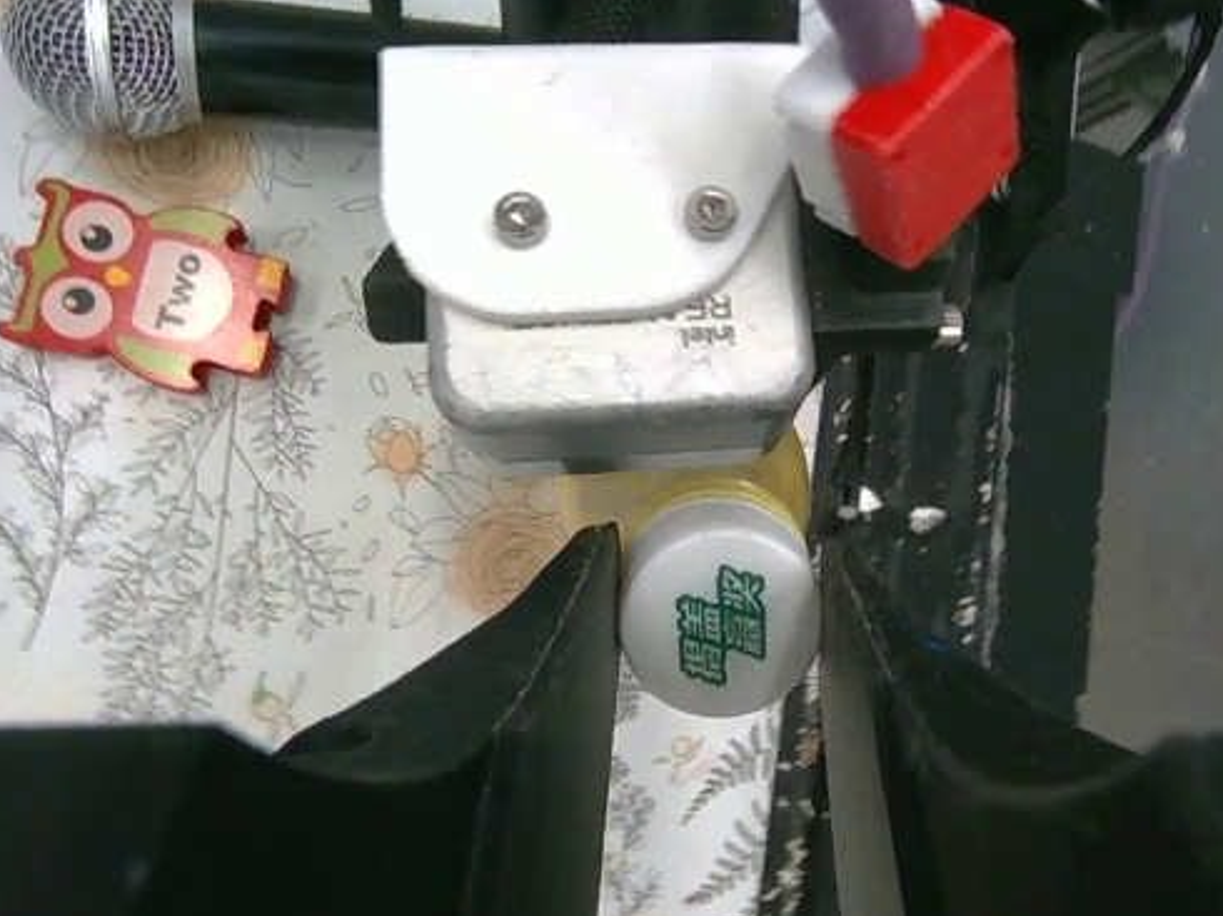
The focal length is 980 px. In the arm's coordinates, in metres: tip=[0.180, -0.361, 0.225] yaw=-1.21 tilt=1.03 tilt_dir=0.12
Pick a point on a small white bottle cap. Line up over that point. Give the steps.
Small white bottle cap: at (720, 587)
Going straight down, the gripper lands at: (722, 559)
Gap right in the picture ≈ -0.005 m
Gap up in the picture ≈ -0.004 m
Picture right, in the arm's axes = (cos(yaw), sin(yaw)) = (cos(-1.21), sin(-1.21)) = (0.353, -0.936)
Picture up, in the arm's axes = (-sin(yaw), cos(yaw)) = (0.936, 0.353)
Move = gap right · picture right + gap up · picture up = -0.005 · (0.353, -0.936) + (-0.004) · (0.936, 0.353) = (-0.006, 0.003) m
Target = tip + move = (0.180, -0.361) + (-0.006, 0.003) = (0.174, -0.358) m
Distance to move = √((-0.006)² + 0.003²) = 0.007 m
Lined up already (within 0.02 m)? 0.007 < 0.02, so yes
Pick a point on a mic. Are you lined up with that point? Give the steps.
Mic: at (116, 51)
Going straight down, the gripper lands at: (722, 559)
Gap right in the picture ≈ -0.119 m
Gap up in the picture ≈ 0.133 m
Picture right, in the arm's axes = (cos(yaw), sin(yaw)) = (cos(-1.21), sin(-1.21)) = (0.353, -0.936)
Picture up, in the arm's axes = (-sin(yaw), cos(yaw)) = (0.936, 0.353)
Move = gap right · picture right + gap up · picture up = -0.119 · (0.353, -0.936) + 0.133 · (0.936, 0.353) = (0.082, 0.158) m
Target = tip + move = (0.180, -0.361) + (0.082, 0.158) = (0.262, -0.203) m
Distance to move = √(0.082² + 0.158²) = 0.178 m
Lined up (within 0.02 m)? 0.178 ≥ 0.02, so no
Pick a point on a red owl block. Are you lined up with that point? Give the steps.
Red owl block: at (155, 293)
Going straight down, the gripper lands at: (722, 559)
Gap right in the picture ≈ -0.110 m
Gap up in the picture ≈ 0.076 m
Picture right, in the arm's axes = (cos(yaw), sin(yaw)) = (cos(-1.21), sin(-1.21)) = (0.353, -0.936)
Picture up, in the arm's axes = (-sin(yaw), cos(yaw)) = (0.936, 0.353)
Move = gap right · picture right + gap up · picture up = -0.110 · (0.353, -0.936) + 0.076 · (0.936, 0.353) = (0.032, 0.130) m
Target = tip + move = (0.180, -0.361) + (0.032, 0.130) = (0.212, -0.231) m
Distance to move = √(0.032² + 0.130²) = 0.134 m
Lined up (within 0.02 m)? 0.134 ≥ 0.02, so no
